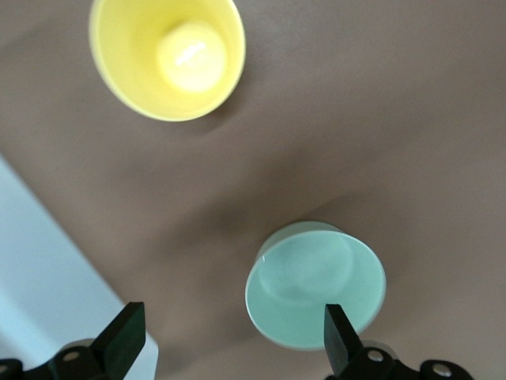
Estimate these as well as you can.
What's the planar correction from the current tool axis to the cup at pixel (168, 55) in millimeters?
left 50 and up 153
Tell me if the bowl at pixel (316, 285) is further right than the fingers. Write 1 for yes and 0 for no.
1
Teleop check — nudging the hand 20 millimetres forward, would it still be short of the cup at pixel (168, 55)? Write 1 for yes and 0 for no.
1
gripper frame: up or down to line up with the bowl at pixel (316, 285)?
down
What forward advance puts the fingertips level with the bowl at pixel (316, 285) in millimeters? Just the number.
144
